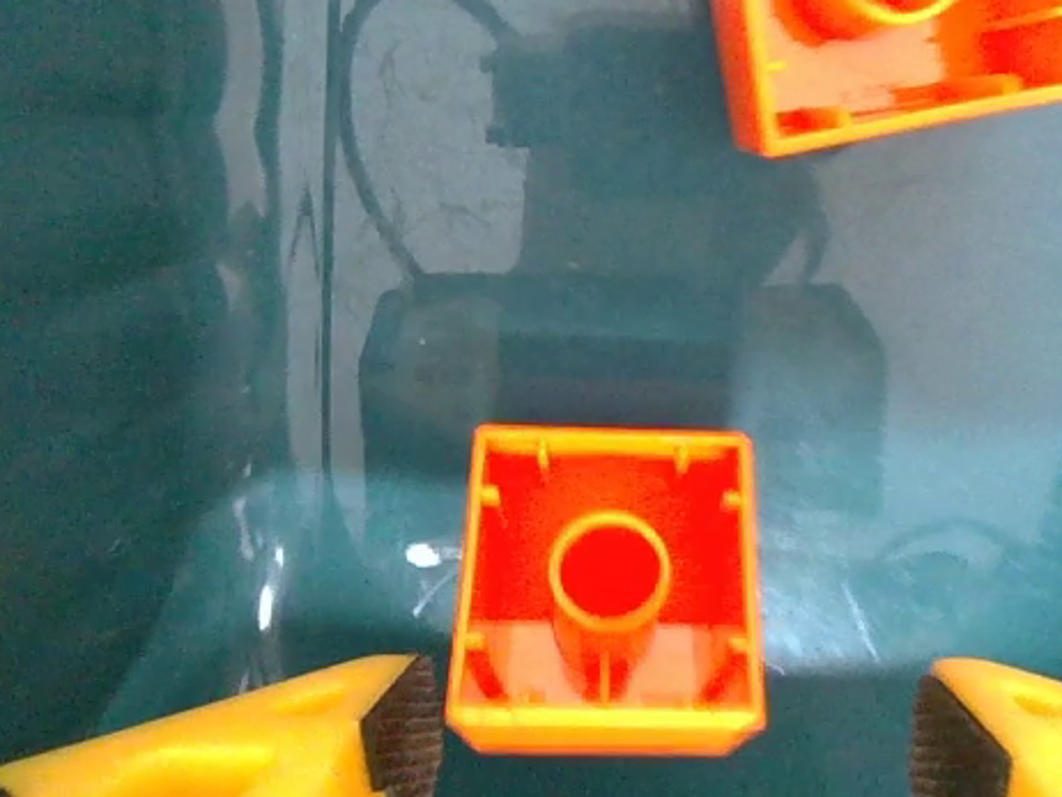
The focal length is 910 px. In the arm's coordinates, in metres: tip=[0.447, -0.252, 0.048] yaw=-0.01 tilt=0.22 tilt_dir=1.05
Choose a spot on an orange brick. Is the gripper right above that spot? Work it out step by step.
Orange brick: at (605, 593)
Going straight down, the gripper lands at: (673, 699)
Offset right in the picture: about -0.007 m
Offset up in the picture: about 0.006 m
Picture right, in the arm's axes = (cos(yaw), sin(yaw)) = (cos(-0.01), sin(-0.01)) = (1.000, -0.010)
Picture up, in the arm's axes = (-sin(yaw), cos(yaw)) = (0.010, 1.000)
Move = offset right * picture right + offset up * picture up = -0.007 * (1.000, -0.010) + 0.006 * (0.010, 1.000) = (-0.007, 0.006) m
Target = tip + move = (0.447, -0.252) + (-0.007, 0.006) = (0.440, -0.246) m
Distance to move = sqrt((-0.007)^2 + 0.006^2) = 0.009 m
Lined up (within 0.02 m)? 0.009 < 0.02, so yes
